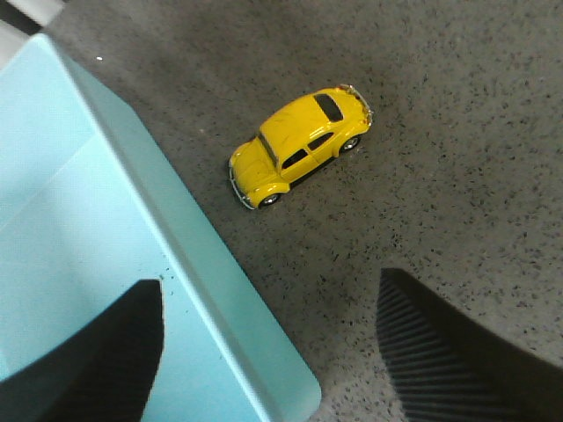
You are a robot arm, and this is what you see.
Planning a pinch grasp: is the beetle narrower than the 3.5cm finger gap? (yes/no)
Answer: no
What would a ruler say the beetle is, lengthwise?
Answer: about 11.2cm
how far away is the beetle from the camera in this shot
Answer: about 28.0cm
